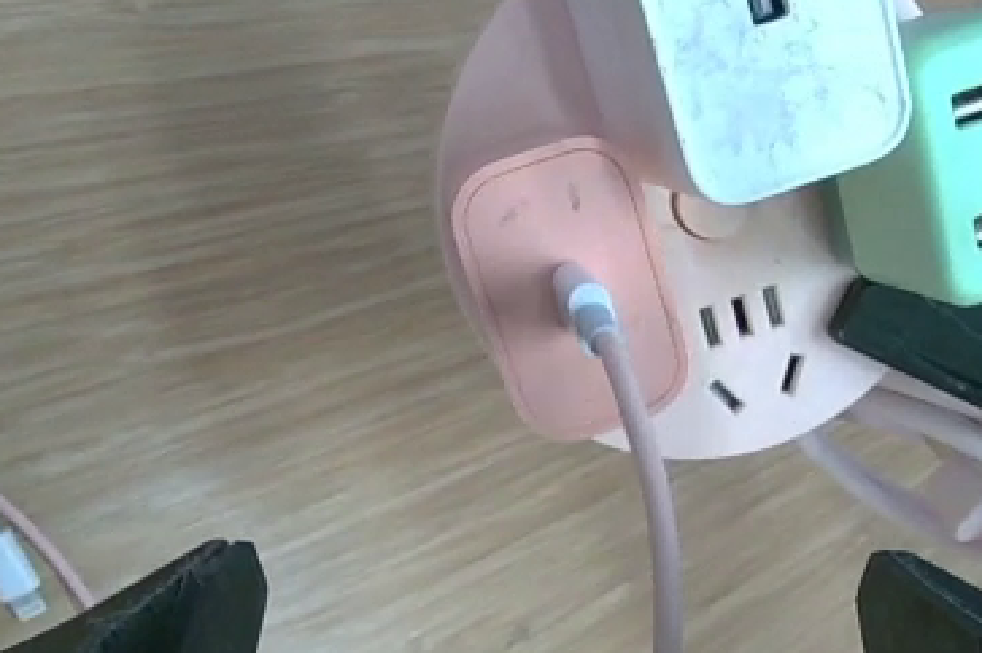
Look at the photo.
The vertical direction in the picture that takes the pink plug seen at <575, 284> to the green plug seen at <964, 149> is up.
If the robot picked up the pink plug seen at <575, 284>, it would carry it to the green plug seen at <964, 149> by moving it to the right in the frame.
